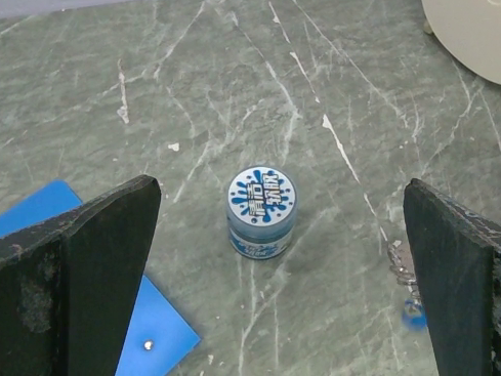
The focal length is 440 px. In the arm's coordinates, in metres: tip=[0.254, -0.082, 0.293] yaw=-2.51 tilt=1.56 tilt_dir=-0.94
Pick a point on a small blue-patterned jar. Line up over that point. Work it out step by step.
Small blue-patterned jar: pixel (260, 196)
Where the gripper would land: (256, 363)
Gap right in the picture: about -0.006 m
Gap up in the picture: about 0.117 m
Picture right, in the arm's axes = (cos(yaw), sin(yaw)) = (cos(-2.51), sin(-2.51)) = (-0.807, -0.590)
Picture up, in the arm's axes = (-sin(yaw), cos(yaw)) = (0.590, -0.807)
Move = gap right * picture right + gap up * picture up = -0.006 * (-0.807, -0.590) + 0.117 * (0.590, -0.807) = (0.074, -0.091) m
Goal = tip + move = (0.254, -0.082) + (0.074, -0.091) = (0.328, -0.173) m
Length of the move = sqrt(0.074^2 + (-0.091)^2) = 0.117 m
Lined up already (within 0.02 m)? 0.117 >= 0.02, so no
